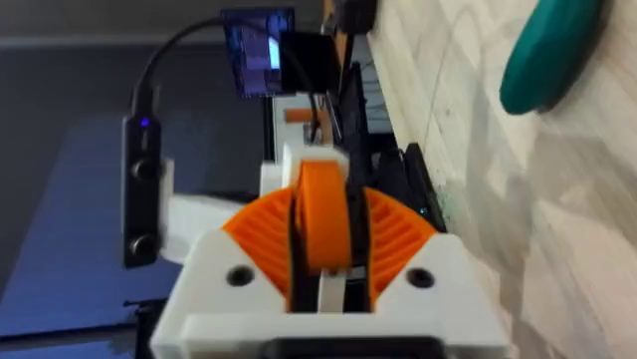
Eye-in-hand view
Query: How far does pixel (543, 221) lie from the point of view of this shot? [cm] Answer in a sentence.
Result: Looking through the camera, pixel (543, 221) is about 25.1 cm away.
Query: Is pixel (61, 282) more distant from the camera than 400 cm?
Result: no
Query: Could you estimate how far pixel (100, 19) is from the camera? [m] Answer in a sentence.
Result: Pixel (100, 19) appears at a camera distance of 2.702 m.
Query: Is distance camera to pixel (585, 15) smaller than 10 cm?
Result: no
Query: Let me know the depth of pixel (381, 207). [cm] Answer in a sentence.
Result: The camera sees pixel (381, 207) at a depth of 15.5 cm.
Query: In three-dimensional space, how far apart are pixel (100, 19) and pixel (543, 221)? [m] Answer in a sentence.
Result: The segment joining pixel (100, 19) and pixel (543, 221) has a length of 3.268 m.
